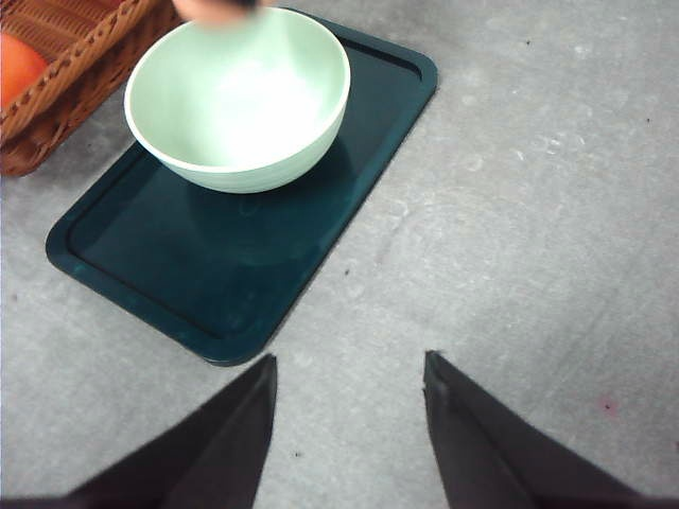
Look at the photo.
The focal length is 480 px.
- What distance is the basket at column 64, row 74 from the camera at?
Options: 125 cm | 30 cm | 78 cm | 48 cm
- 30 cm
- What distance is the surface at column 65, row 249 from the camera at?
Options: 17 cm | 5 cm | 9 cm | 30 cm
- 30 cm
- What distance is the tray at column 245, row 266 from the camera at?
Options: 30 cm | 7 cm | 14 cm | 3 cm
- 30 cm
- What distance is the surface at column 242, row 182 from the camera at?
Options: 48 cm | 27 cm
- 27 cm
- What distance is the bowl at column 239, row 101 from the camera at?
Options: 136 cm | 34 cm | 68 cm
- 34 cm
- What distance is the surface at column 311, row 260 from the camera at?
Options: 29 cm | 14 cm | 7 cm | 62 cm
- 29 cm
